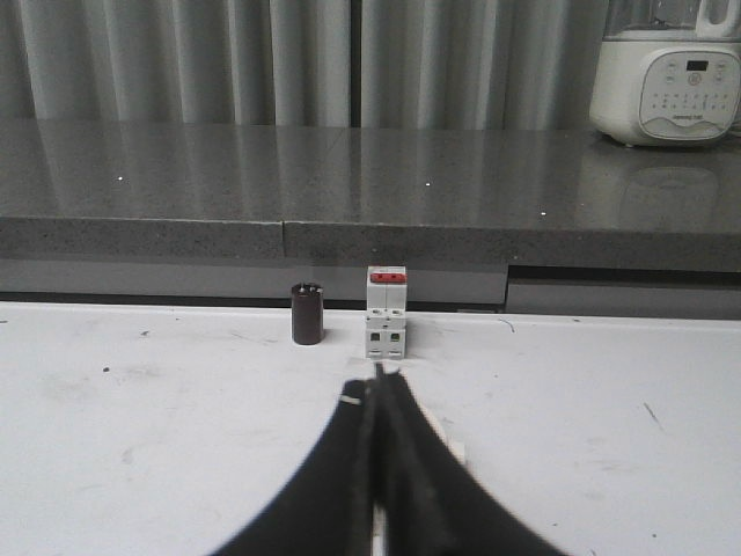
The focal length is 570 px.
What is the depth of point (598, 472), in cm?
38.1
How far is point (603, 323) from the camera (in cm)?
57.2
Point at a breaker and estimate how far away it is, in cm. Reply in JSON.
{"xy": [384, 309], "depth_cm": 50.4}
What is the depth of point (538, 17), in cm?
109.2
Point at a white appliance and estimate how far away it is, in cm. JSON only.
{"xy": [667, 83], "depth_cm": 84.2}
